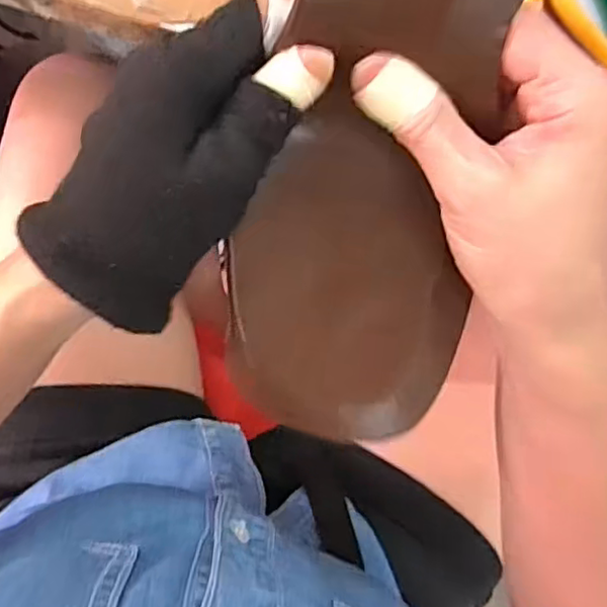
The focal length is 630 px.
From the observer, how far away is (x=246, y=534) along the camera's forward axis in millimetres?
293

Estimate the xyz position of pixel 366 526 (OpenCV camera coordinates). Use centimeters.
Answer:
(3.8, 13.8, 43.0)

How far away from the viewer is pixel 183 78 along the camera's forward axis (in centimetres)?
18.7

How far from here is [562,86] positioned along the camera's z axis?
194 mm

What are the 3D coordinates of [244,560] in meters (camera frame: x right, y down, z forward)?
(-0.025, 0.099, 0.264)

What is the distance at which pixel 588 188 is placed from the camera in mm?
199

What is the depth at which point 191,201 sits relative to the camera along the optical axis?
197 mm

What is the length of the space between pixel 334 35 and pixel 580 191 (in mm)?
90

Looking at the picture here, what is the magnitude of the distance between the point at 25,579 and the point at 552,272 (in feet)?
0.672

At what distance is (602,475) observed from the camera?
24.4 centimetres

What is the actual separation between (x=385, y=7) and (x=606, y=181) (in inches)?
3.42

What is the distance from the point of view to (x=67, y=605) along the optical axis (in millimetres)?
215

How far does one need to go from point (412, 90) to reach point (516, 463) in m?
0.159

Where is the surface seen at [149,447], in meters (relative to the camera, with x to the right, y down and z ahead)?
(-0.099, 0.088, 0.406)

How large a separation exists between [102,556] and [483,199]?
196 millimetres

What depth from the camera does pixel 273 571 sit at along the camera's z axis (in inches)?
10.80

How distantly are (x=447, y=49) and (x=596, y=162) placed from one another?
57mm

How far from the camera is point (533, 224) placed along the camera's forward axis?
20.0 centimetres
